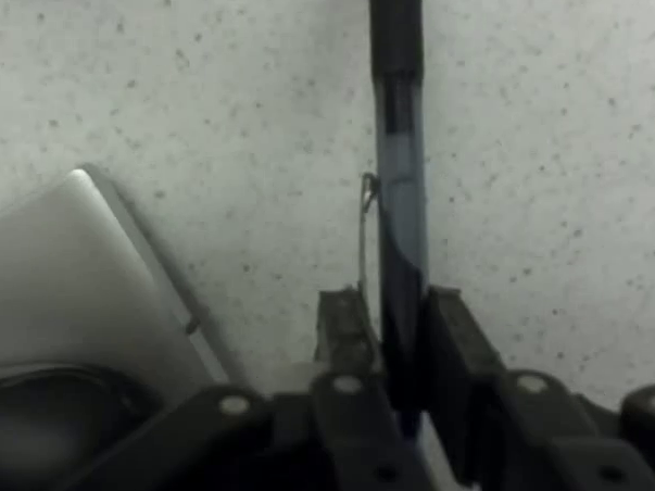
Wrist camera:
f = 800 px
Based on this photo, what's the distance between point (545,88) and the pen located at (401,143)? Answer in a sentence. The distance is about 5.3 cm.
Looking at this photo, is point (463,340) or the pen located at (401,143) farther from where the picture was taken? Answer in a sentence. The pen located at (401,143) is the more distant one.
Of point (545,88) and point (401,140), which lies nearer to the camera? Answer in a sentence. Point (401,140) is the nearer one.
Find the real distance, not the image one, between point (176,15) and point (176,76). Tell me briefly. Estimated: 1.5 cm.
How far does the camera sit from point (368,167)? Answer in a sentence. The camera is 21.3 cm from point (368,167).
